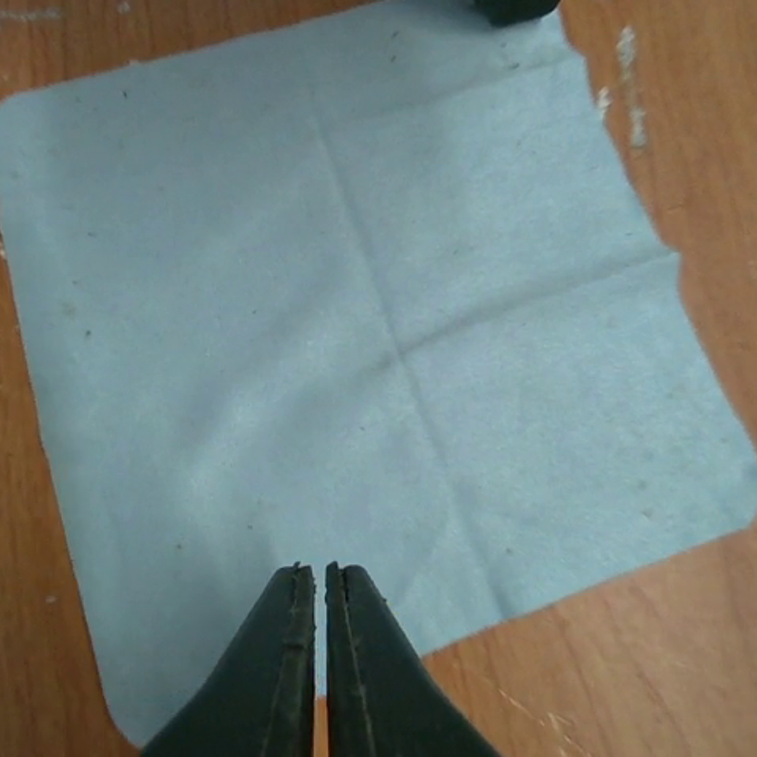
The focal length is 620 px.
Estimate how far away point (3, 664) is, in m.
0.11
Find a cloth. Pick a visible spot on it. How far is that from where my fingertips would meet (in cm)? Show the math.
Where the fingertips would meet: at (320, 606), depth ≈ 9.5 cm
Cloth: at (350, 316), depth ≈ 12.9 cm
Forward = object depth − fingertip depth = 12.9 − 9.5 = 3.4 cm
Right of the fingertips ≈ 0.7 cm
Down from the fingertips ≈ -4.8 cm
Total distance = √(forward² + right² + down²) = √(3.4² + 0.7² + (-4.8)²) = 5.9 cm
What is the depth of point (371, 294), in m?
0.13
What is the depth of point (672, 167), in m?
0.14
